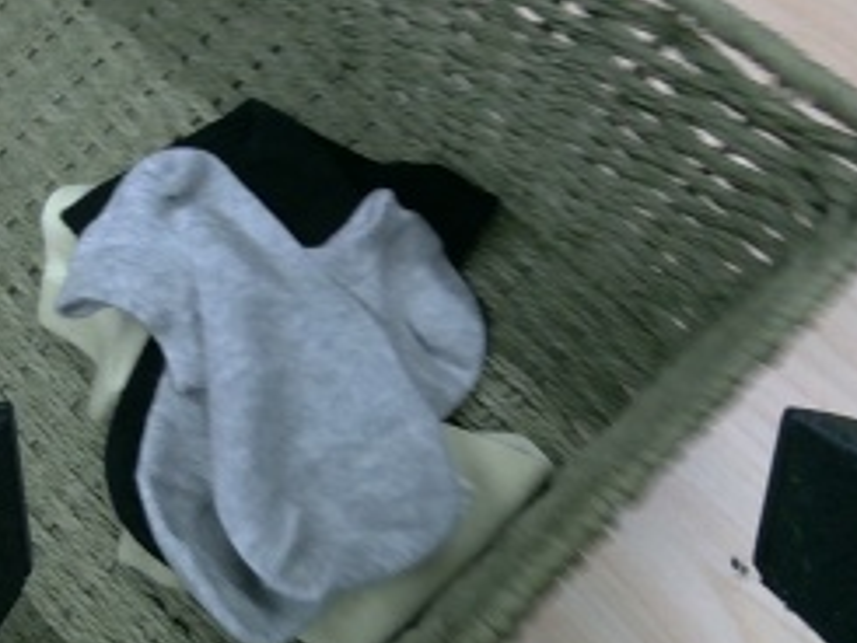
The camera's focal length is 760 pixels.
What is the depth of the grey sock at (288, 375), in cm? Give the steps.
True size ≈ 13.6 cm
Endpoints: (159, 156), (402, 569)
Apparent size = sqrt((402 - 159)^2 + (569 - 156)^2) = 479 px
Distance from the camera = focal length * true size / apparent size = 760 * 13.6 / 479 = 21.6 cm
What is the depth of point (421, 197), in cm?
25.2
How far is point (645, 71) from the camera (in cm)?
17.2
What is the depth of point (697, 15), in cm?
15.2
